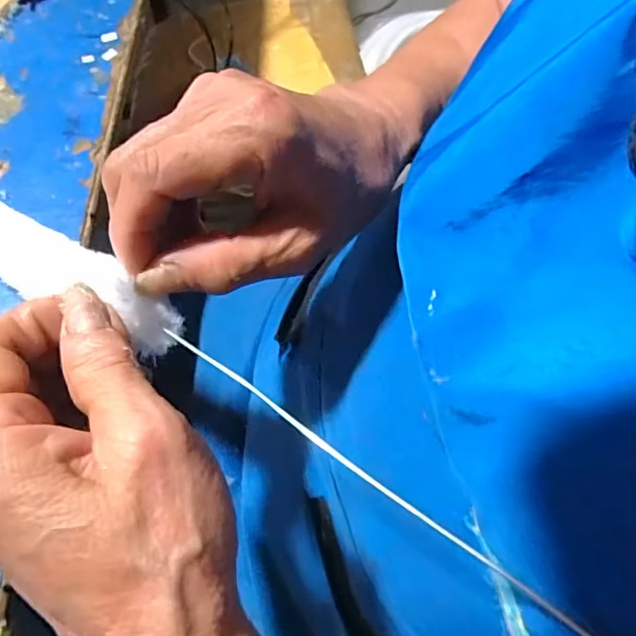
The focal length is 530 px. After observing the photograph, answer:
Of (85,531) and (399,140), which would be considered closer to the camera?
(85,531)

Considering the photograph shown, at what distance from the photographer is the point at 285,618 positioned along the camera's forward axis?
0.285 m

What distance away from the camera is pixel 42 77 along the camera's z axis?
0.376 m

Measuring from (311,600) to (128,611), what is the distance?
0.579 feet

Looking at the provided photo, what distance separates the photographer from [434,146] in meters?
0.201

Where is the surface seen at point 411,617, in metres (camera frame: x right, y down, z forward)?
(0.034, 0.114, 0.215)

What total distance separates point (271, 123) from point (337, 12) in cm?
69.7

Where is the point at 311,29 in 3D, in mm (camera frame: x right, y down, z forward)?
(-12, -395, 714)

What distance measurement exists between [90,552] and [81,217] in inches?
10.35

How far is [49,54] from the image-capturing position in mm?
387

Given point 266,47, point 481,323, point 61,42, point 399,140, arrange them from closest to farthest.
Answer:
1. point 481,323
2. point 399,140
3. point 61,42
4. point 266,47

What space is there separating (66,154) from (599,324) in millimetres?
337

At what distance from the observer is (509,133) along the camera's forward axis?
174mm

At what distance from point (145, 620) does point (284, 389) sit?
176mm

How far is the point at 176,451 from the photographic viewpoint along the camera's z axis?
0.129 m

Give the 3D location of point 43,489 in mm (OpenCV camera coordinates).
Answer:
(-64, 40, 117)

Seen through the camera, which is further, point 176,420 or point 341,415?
point 341,415

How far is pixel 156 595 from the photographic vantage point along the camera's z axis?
0.118 meters

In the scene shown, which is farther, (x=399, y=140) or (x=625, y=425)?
(x=399, y=140)

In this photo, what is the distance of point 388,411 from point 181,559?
0.109 m

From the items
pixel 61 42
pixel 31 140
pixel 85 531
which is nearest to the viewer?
pixel 85 531

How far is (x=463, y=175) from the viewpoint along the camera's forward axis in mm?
182

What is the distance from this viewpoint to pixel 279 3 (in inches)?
29.27
